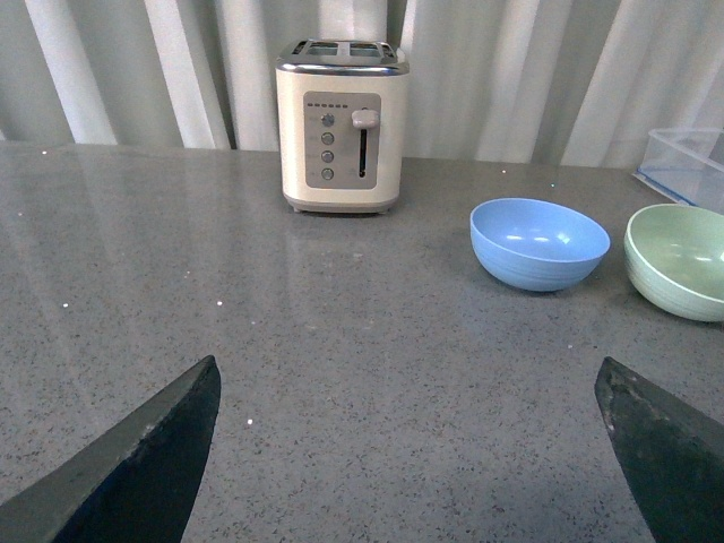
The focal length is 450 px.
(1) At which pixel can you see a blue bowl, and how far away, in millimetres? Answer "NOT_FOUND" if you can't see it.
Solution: (539, 243), 504 millimeters
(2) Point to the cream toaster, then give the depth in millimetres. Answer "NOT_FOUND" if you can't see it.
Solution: (339, 125), 504 millimeters
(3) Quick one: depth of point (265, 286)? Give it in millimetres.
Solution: 442
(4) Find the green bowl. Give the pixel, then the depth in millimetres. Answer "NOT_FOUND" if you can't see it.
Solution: (681, 260), 486 millimeters
